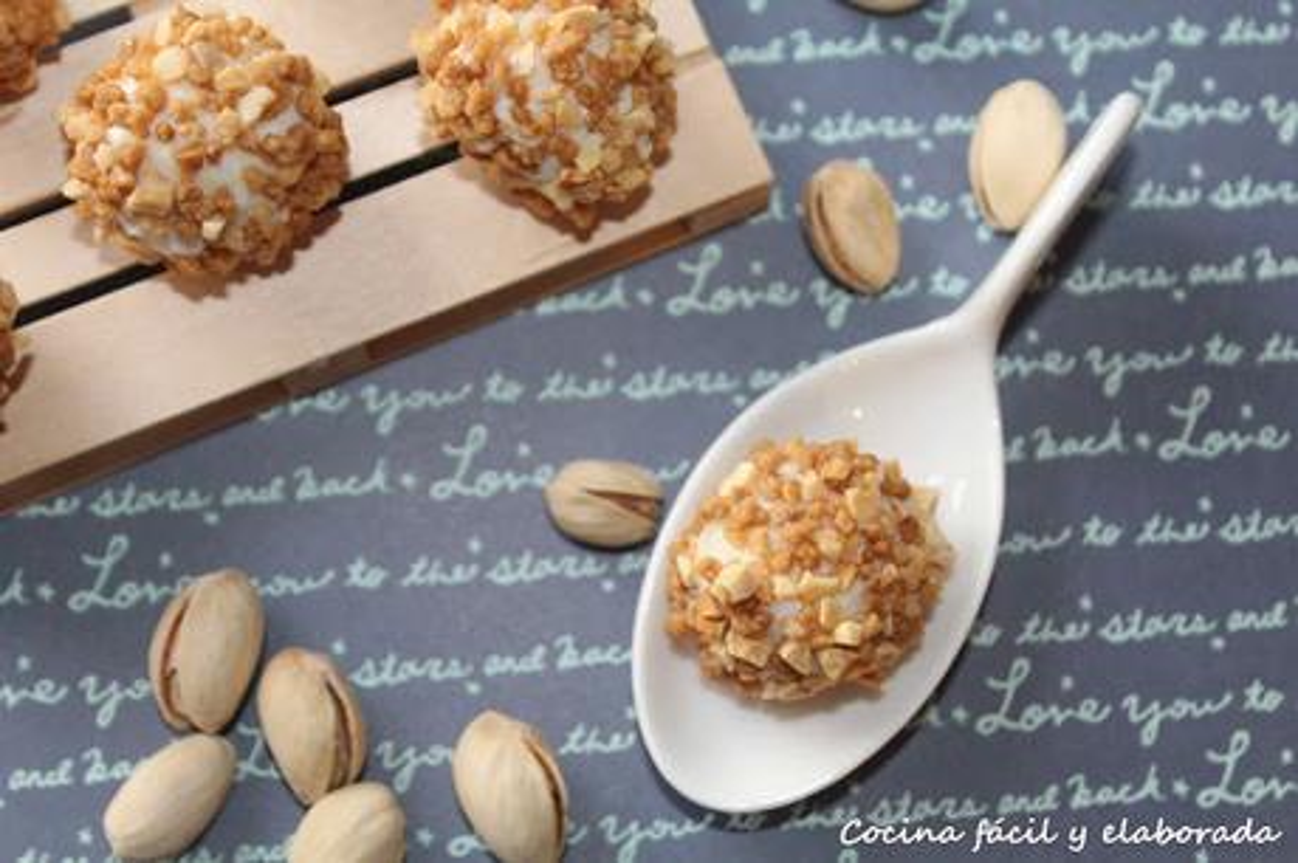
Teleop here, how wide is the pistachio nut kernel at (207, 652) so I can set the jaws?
13 mm.
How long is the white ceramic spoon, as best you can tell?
101 mm.
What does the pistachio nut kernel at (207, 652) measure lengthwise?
20 mm.
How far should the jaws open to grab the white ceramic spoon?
37 mm.
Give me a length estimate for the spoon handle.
35 mm.
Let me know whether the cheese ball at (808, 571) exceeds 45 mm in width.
No.
